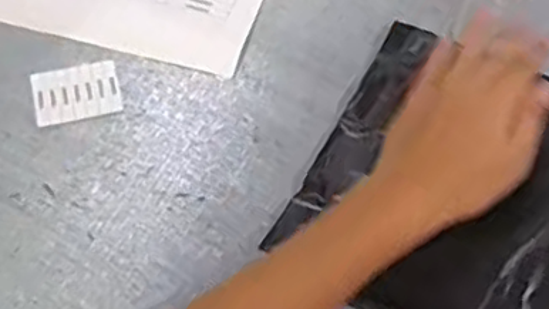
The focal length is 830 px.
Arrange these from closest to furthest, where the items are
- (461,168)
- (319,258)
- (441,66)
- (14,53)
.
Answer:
1. (319,258)
2. (461,168)
3. (441,66)
4. (14,53)

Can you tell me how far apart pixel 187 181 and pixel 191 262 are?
5.5cm

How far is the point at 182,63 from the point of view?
1.834 ft

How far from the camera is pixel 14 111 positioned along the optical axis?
534 millimetres

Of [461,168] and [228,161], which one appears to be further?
[228,161]

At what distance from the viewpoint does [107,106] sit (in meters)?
0.541

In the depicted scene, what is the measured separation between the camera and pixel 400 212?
412mm

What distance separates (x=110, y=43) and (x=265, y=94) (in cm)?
11.4

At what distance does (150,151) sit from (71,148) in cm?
5.0

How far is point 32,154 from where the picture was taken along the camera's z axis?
0.518m

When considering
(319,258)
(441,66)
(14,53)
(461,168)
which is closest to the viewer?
(319,258)

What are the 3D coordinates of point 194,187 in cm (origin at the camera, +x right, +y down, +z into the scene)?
(-4.9, 2.0, 50.6)

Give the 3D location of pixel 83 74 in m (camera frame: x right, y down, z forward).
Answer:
(-0.128, -0.053, 0.553)

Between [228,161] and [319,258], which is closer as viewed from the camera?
[319,258]

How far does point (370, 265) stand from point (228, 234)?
4.37 inches

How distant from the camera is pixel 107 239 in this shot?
1.603 feet

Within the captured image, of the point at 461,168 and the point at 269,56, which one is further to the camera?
the point at 269,56

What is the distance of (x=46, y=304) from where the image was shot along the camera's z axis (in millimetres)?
467

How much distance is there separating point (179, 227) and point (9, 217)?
0.103 metres

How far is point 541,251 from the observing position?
463 mm

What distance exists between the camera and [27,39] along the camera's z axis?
22.28 inches

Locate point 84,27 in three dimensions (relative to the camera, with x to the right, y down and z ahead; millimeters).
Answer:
(-131, -87, 569)
